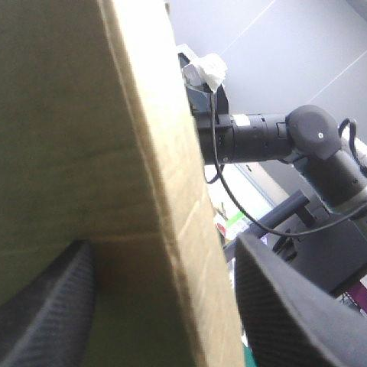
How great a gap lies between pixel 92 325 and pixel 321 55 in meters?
1.44

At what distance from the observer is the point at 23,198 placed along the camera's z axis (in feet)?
0.39

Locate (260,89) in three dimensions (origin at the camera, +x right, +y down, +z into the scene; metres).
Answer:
(0.288, -0.350, 1.417)

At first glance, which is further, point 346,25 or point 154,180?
point 346,25

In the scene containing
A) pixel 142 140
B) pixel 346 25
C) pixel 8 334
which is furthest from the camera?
pixel 346 25

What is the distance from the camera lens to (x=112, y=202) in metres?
0.11

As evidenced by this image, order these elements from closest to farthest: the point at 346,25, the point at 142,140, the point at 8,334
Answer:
the point at 8,334 → the point at 142,140 → the point at 346,25

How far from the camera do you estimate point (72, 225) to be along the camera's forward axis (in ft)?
0.38

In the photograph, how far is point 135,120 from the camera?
0.10 meters

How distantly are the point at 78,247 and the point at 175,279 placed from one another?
0.03 metres

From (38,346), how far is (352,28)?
1.52m

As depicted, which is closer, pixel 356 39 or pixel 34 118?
pixel 34 118

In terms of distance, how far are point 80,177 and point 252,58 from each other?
140.7 cm

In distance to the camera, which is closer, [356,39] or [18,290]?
[18,290]

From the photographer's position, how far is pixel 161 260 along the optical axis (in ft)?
0.37

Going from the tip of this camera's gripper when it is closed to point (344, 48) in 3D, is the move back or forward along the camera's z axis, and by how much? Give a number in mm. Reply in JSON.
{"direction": "forward", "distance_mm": 1232}

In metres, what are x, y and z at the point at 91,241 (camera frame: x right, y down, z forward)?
(-0.028, 0.018, 0.115)

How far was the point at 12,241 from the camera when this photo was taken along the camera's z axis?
0.12 meters

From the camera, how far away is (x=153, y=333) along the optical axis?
0.12m

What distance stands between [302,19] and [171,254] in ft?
4.78

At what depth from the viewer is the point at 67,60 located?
100 millimetres

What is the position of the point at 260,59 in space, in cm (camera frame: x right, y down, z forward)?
(28.6, -46.0, 140.1)

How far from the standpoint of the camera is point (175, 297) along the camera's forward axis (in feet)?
0.38

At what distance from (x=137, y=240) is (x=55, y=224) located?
0.03 metres

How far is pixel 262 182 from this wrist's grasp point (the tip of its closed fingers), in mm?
1419

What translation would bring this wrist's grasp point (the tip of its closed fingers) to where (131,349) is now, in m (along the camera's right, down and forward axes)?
(-0.011, 0.028, 0.003)

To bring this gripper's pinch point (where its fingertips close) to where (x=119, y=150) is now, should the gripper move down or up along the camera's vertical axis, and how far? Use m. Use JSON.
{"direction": "up", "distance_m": 0.035}
